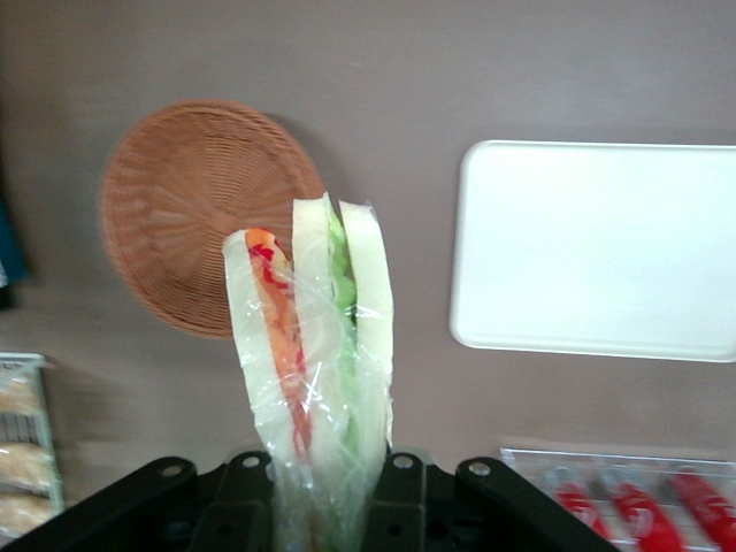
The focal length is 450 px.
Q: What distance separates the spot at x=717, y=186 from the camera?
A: 52.3 centimetres.
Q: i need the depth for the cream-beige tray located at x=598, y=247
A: 55.3 centimetres.
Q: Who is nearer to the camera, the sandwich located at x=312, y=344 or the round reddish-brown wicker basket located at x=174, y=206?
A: The sandwich.
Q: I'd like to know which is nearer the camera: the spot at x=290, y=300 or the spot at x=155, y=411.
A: The spot at x=290, y=300.
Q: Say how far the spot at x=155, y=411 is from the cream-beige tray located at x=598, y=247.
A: 67.1 centimetres.
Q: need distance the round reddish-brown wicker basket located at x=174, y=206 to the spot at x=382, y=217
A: 27.5 centimetres.
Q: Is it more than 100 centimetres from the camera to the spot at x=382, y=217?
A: No.
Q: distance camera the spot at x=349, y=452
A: 11.3 centimetres.
